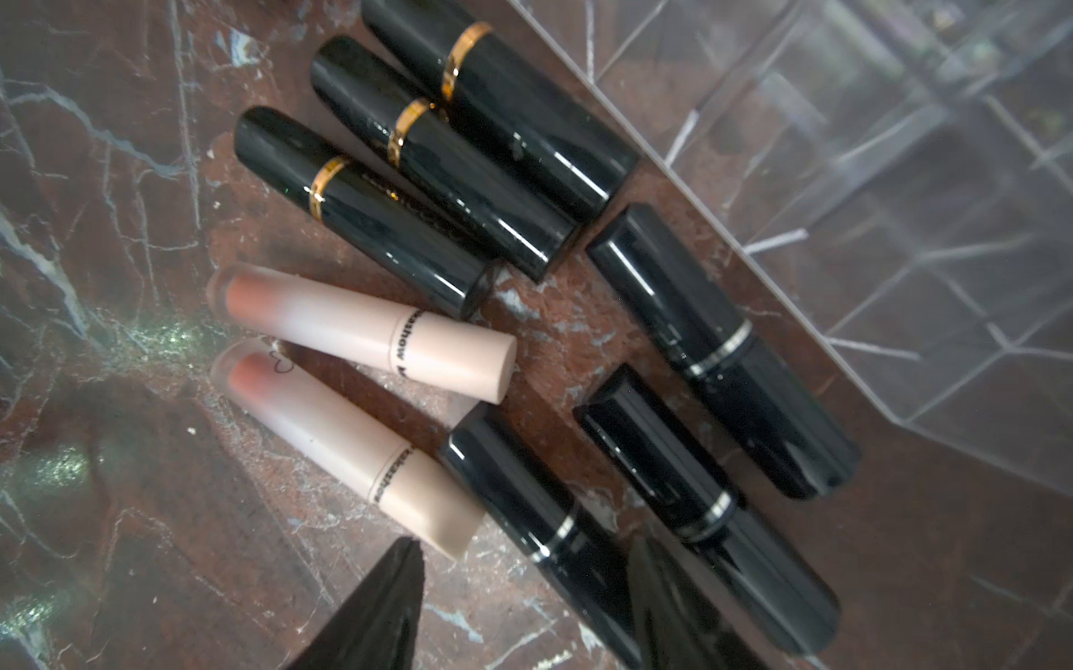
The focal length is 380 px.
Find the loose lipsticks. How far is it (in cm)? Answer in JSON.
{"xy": [442, 157], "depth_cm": 9.3}
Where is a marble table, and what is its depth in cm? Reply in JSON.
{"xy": [115, 523], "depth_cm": 15.0}
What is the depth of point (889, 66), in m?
0.09
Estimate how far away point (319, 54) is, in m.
0.10
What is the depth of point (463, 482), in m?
0.10
